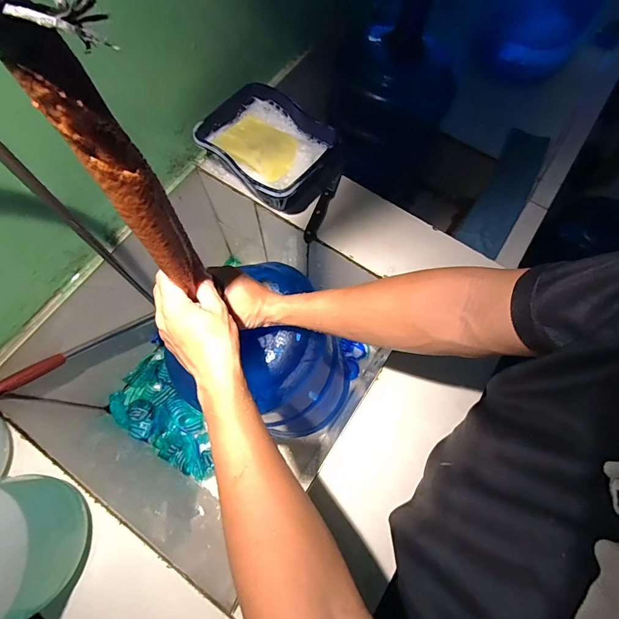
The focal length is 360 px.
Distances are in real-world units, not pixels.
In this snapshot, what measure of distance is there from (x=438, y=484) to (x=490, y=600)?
0.502 ft

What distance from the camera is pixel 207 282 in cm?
38.7

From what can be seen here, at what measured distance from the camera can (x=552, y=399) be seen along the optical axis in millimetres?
282

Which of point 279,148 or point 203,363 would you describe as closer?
point 203,363

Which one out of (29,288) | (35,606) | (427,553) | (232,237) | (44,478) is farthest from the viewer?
(232,237)

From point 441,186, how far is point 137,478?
1063 millimetres

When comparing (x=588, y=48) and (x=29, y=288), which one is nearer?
(x=29, y=288)

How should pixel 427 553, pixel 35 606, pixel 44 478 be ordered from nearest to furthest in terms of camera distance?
1. pixel 427 553
2. pixel 35 606
3. pixel 44 478

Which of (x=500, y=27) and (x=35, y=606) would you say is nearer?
(x=35, y=606)

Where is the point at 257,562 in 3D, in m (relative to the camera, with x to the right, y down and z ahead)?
(-0.035, 0.172, 0.243)

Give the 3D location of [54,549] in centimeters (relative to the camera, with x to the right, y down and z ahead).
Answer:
(-28.3, 26.6, 39.7)

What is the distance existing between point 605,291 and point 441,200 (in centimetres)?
88.5

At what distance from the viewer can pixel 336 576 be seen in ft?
0.826

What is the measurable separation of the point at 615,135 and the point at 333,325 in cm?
169.1

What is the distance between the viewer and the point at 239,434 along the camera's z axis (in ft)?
0.992

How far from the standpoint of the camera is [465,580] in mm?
236

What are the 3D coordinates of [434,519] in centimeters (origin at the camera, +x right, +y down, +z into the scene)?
(11.1, 18.6, 31.7)

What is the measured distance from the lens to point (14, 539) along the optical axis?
1.090ft

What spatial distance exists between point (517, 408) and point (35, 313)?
0.661 meters

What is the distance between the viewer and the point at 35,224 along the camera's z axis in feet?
1.557

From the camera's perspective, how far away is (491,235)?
31.27 inches

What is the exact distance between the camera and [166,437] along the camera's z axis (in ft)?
2.638

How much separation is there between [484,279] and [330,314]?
0.161m
